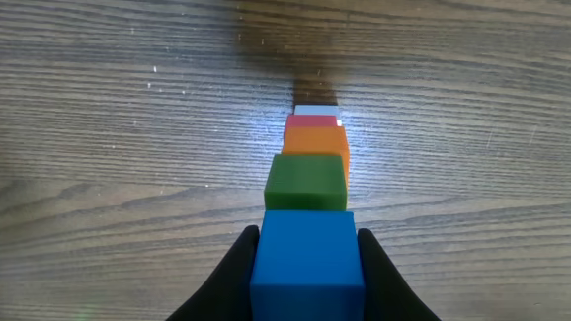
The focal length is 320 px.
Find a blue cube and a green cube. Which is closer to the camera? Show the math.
Blue cube: at (306, 277), depth ≈ 7.3 cm
Green cube: at (306, 178), depth ≈ 10.7 cm
Compare the depths: 7.3 < 10.7
Answer: blue cube
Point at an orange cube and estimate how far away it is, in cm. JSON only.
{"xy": [320, 140], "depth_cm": 13.0}
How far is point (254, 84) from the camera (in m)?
0.19
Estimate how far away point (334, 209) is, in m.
0.10
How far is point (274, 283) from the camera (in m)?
0.07
